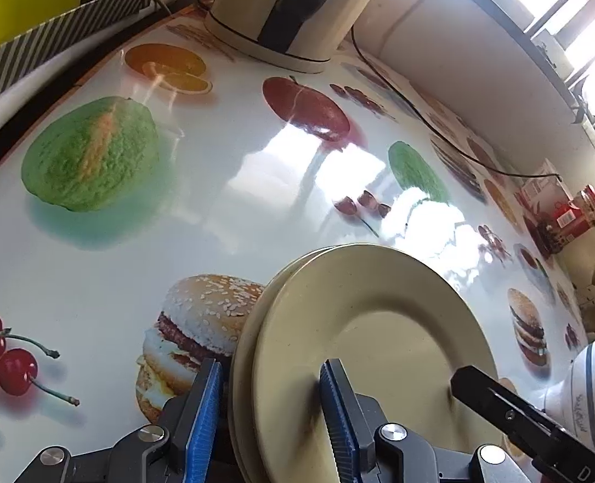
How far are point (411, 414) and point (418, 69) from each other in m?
0.554

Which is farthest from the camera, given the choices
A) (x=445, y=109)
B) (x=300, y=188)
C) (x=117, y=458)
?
(x=445, y=109)

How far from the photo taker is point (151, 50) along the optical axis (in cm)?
22.4

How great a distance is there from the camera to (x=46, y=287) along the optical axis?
4.29 inches

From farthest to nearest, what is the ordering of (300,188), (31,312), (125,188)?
(300,188), (125,188), (31,312)

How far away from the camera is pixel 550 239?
458 millimetres

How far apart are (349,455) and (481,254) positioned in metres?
0.288

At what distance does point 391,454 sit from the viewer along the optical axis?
6.5cm

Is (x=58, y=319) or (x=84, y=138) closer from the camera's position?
(x=58, y=319)

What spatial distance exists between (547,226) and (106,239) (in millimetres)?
613

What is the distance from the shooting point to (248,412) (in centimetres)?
9.8

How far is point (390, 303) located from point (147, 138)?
0.158 meters

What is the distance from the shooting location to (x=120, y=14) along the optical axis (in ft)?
0.788

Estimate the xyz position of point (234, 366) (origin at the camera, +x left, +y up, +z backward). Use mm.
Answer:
(21, -42, -106)

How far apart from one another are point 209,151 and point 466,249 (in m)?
0.234

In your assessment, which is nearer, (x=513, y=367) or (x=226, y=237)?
(x=226, y=237)

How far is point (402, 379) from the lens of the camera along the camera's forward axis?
0.475ft

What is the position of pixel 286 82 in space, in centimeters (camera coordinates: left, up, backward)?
(0.7, 14.5, -28.3)

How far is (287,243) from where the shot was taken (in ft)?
0.594

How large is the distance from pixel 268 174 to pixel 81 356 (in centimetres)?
14.5

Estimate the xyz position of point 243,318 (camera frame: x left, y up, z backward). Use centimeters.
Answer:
(2.4, -3.4, -14.6)

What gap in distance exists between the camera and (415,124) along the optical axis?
390mm

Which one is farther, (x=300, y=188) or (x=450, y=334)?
(x=300, y=188)
